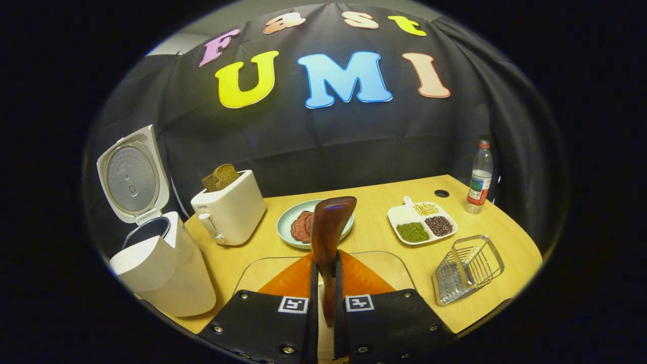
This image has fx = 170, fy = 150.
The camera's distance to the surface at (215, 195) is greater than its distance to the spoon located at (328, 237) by 21cm.
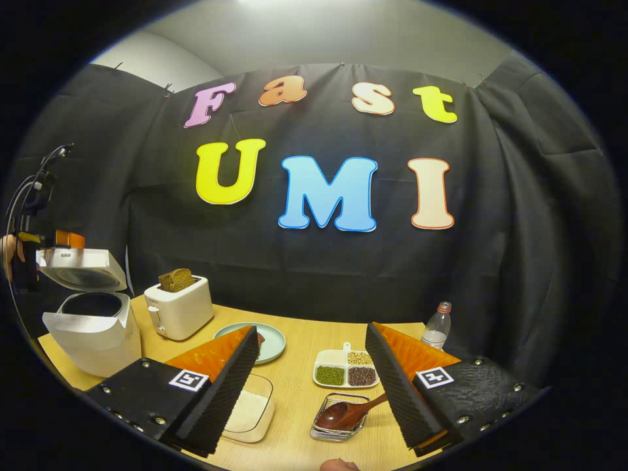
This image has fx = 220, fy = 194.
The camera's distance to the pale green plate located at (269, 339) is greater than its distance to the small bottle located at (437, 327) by 16cm.
